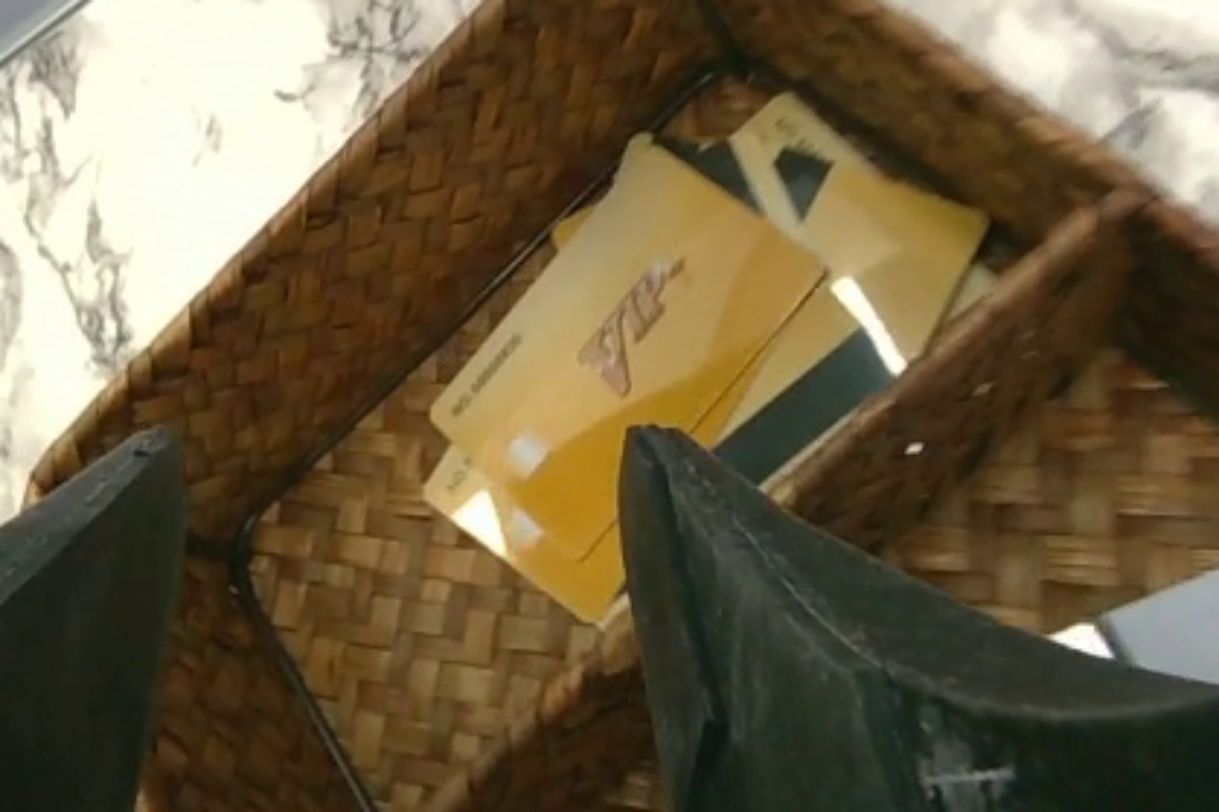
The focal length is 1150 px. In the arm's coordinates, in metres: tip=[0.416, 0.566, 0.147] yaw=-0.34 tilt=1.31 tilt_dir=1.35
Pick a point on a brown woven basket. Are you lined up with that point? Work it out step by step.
Brown woven basket: at (400, 778)
Spot straight below the gripper: (657, 596)
Gap right in the image ≈ -0.065 m
Gap up in the image ≈ -0.036 m
Image right, in the arm's axes = (cos(yaw), sin(yaw)) = (cos(-0.34), sin(-0.34)) = (0.943, -0.333)
Image up, in the arm's axes = (-sin(yaw), cos(yaw)) = (0.333, 0.943)
Move = gap right × image right + gap up × image up = -0.065 × (0.943, -0.333) + (-0.036) × (0.333, 0.943) = (-0.073, -0.012) m
New position = tip + move = (0.416, 0.566) + (-0.073, -0.012) = (0.343, 0.554) m
Length of the move = √((-0.073)² + (-0.012)²) = 0.074 m
Lined up (within 0.02 m)? 0.074 ≥ 0.02, so no
